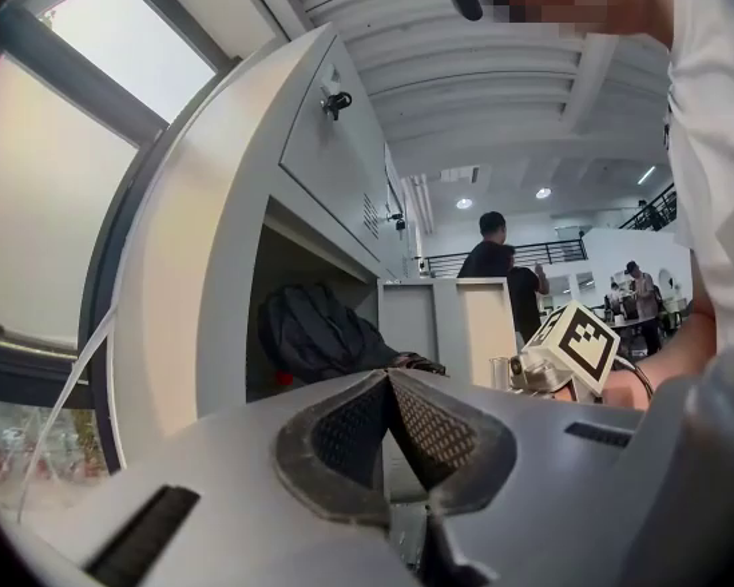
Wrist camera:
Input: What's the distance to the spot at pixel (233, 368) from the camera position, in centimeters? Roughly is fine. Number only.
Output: 10
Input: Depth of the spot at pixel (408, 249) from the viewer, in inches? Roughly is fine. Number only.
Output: 28
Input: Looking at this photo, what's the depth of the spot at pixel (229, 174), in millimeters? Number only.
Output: 107
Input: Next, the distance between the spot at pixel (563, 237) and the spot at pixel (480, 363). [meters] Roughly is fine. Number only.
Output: 7.08
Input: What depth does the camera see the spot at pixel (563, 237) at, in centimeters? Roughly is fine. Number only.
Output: 431
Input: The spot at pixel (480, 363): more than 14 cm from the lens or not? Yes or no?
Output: yes
